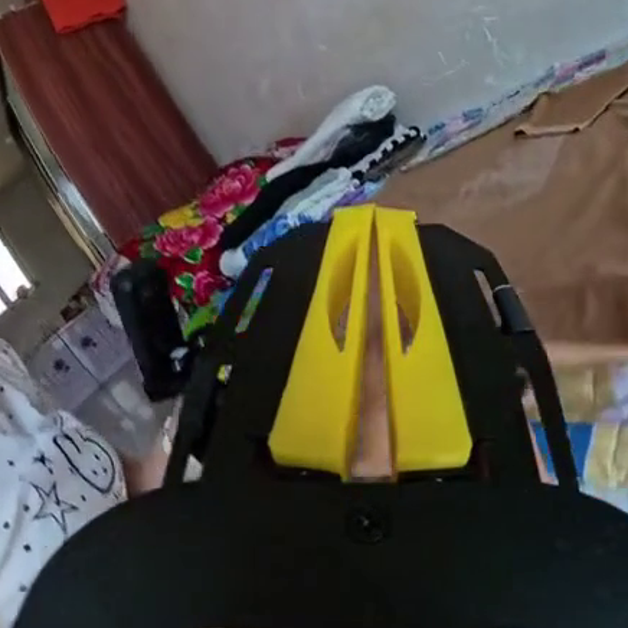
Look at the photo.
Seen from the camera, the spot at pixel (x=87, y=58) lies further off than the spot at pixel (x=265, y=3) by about 0.513 metres.
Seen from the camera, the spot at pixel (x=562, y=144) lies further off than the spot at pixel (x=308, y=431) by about 0.451 metres.
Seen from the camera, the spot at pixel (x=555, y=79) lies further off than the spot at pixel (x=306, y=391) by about 0.834 metres.
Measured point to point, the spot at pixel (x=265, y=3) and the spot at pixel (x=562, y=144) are 1.614 metres apart.
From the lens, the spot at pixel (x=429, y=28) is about 1.163 metres away.
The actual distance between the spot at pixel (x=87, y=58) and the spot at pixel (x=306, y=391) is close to 2.841 metres.
